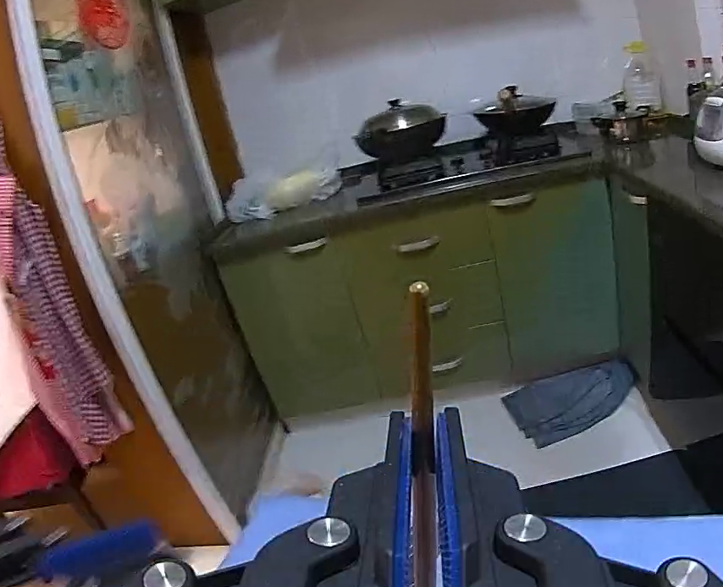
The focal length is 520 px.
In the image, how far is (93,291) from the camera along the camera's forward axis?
1083 millimetres

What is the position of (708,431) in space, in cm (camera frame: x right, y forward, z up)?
(85.9, 106.1, -34.7)

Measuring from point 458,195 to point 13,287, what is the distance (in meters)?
1.25

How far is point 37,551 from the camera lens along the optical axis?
7.29 inches

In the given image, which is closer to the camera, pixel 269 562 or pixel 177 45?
pixel 269 562

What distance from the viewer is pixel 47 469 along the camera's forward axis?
131.9 cm

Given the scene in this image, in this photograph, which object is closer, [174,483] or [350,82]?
[174,483]

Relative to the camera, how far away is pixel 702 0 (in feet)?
4.14

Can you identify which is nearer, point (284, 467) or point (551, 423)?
point (551, 423)

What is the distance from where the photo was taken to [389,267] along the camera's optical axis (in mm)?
1642

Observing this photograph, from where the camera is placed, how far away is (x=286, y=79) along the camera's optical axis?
6.366 ft

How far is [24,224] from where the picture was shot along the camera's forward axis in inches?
41.21

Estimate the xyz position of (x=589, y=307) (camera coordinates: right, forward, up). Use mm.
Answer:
(777, 1665, -46)

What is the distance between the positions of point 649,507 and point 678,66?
1.52m

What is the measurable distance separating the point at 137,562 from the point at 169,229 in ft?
4.58

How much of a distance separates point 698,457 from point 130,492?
179.2 centimetres

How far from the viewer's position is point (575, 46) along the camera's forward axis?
179.0cm
